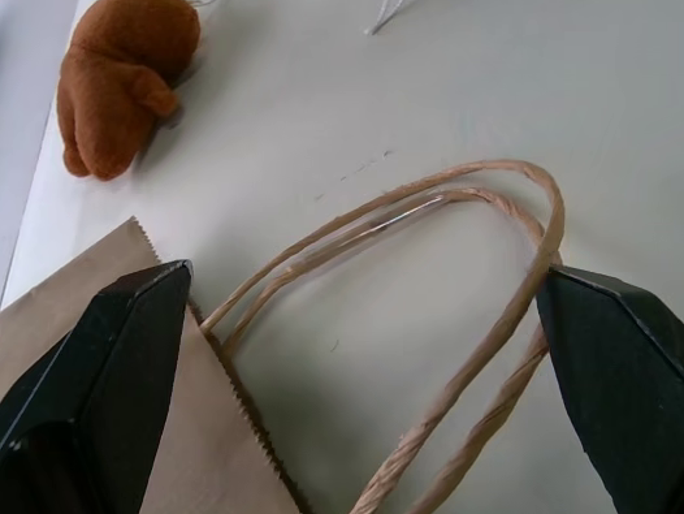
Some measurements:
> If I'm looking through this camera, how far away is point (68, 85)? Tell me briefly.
The distance from the camera to point (68, 85) is 22.3 cm.
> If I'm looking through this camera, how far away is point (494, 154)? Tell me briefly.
The distance from the camera to point (494, 154) is 14.2 cm.
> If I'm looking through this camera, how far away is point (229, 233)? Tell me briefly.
The distance from the camera to point (229, 233) is 18.6 cm.
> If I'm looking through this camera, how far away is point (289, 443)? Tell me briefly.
The distance from the camera to point (289, 443) is 13.6 cm.
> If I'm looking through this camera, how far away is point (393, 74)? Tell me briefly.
The distance from the camera to point (393, 74) is 17.8 cm.
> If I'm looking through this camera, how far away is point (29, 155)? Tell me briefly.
The distance from the camera to point (29, 155) is 31.4 cm.
